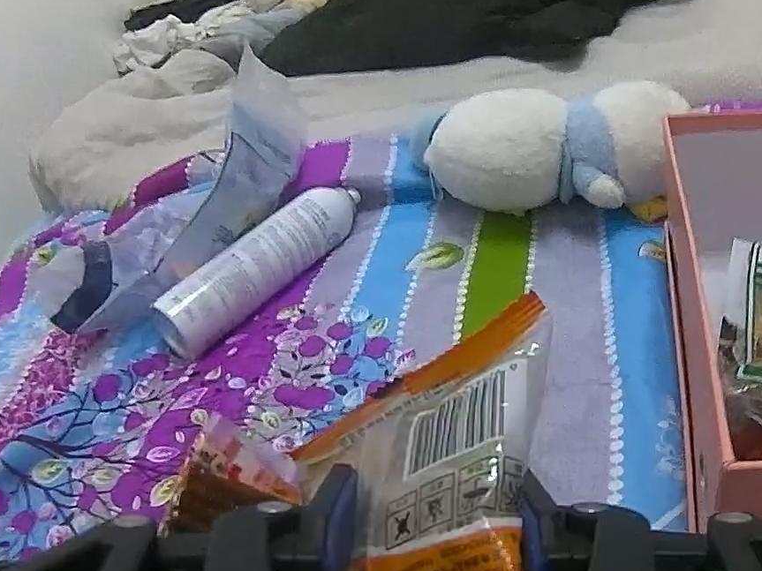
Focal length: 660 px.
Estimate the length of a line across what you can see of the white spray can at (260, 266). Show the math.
Physical span ≈ 5.6 cm
Endpoints: (238, 239), (279, 289)
Span in the image = √((279 − 238)² + (289 − 239)²) = 65 px
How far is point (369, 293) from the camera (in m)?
0.53
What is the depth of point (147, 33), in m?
1.65
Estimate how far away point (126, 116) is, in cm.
87.3
